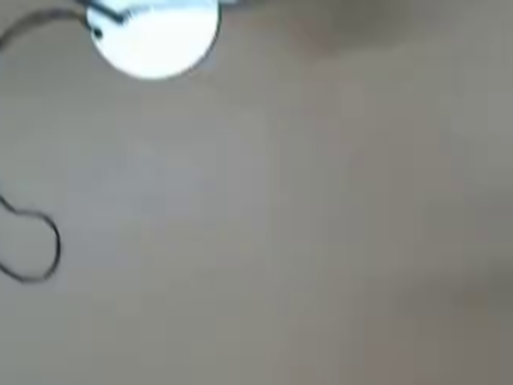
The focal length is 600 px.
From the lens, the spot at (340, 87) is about 65 cm away.
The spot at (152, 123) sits 67 cm from the camera.
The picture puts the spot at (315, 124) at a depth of 65 cm.
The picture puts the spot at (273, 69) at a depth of 66 cm.
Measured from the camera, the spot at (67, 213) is 69 cm away.
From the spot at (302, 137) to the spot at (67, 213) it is 27 cm.
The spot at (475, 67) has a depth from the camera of 63 cm.
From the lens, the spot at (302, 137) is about 65 cm away.
